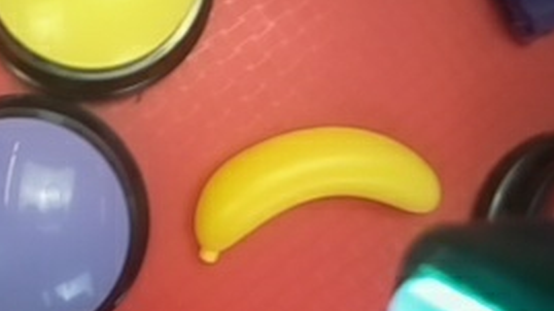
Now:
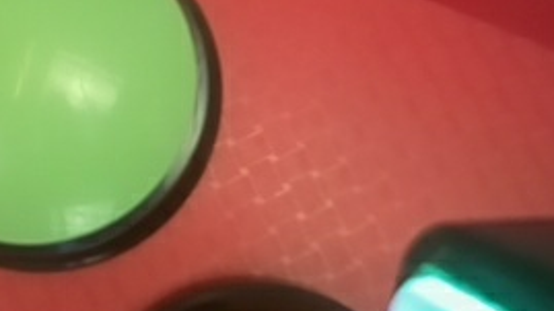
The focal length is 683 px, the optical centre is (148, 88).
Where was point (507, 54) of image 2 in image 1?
out of view
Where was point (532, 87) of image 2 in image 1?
out of view
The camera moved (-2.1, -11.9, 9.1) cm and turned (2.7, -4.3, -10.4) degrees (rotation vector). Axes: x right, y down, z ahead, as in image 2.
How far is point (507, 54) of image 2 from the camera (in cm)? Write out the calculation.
Match in image 1: out of view, so can't triangulate
Estimated depth ≈ 18.1 cm
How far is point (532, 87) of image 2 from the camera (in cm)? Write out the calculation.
Match in image 1: out of view, so can't triangulate
Estimated depth ≈ 18.0 cm
